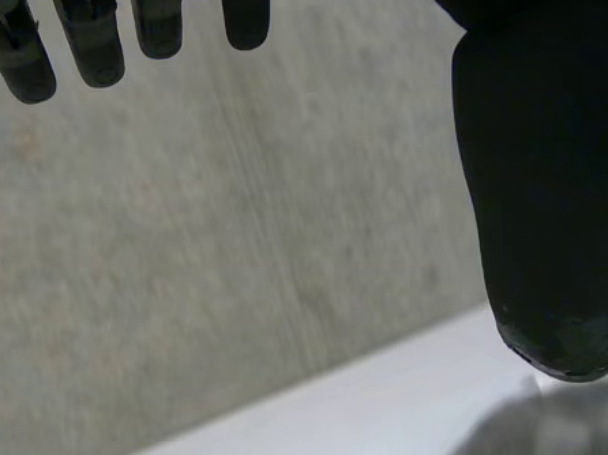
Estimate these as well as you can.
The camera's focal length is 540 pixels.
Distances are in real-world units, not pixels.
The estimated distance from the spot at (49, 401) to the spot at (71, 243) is 195 mm.
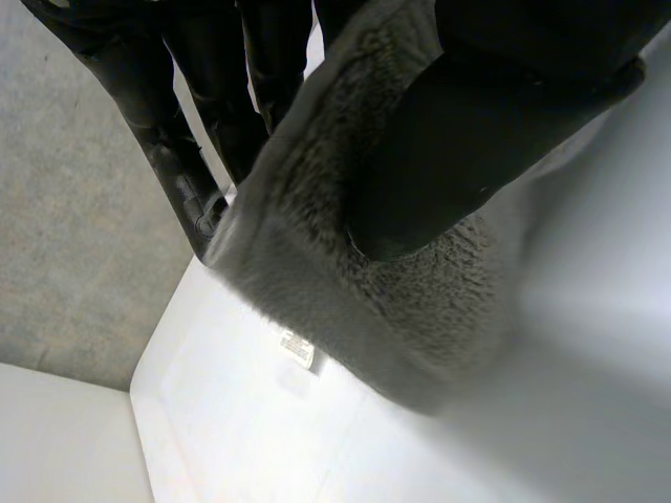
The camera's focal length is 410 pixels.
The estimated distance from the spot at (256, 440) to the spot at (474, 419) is 217 mm.
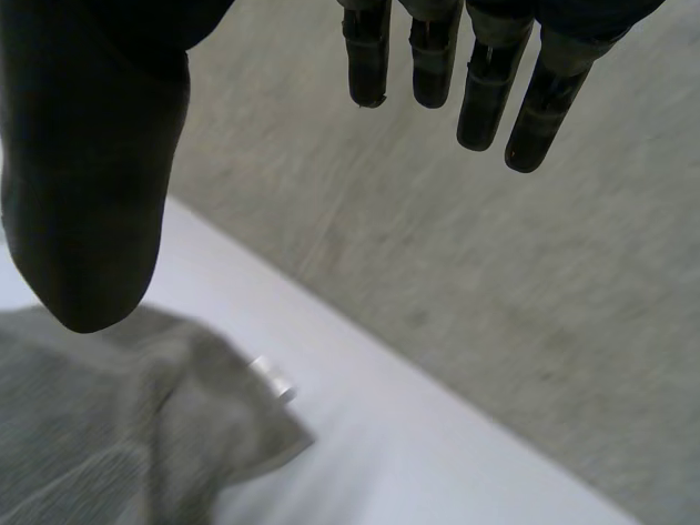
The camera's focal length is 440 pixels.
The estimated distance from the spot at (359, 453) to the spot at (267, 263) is 403 mm.
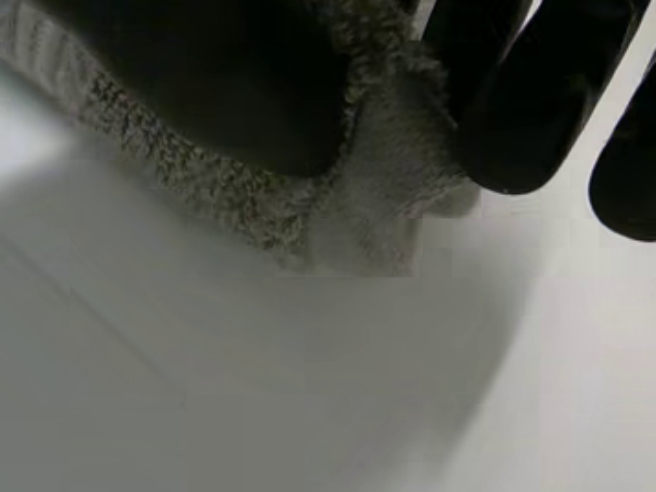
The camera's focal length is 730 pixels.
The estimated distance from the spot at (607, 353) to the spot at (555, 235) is 39 mm.
